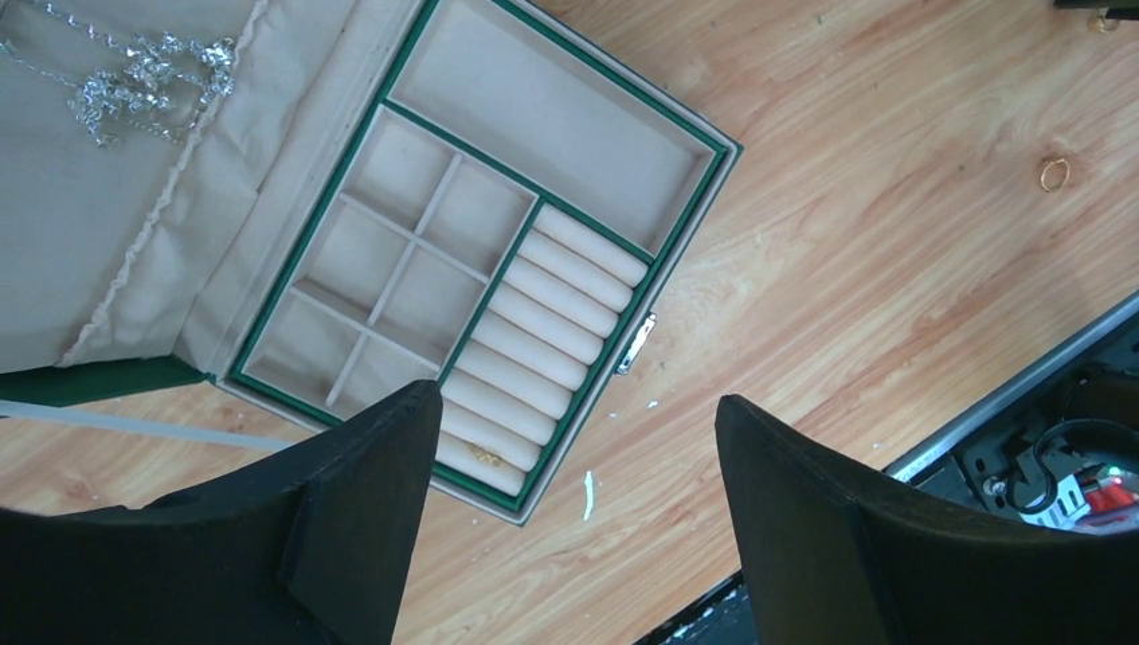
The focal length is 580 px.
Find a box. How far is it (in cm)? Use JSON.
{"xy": [441, 188], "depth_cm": 27.4}
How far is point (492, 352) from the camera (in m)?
0.294
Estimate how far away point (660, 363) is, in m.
0.365
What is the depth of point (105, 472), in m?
0.325
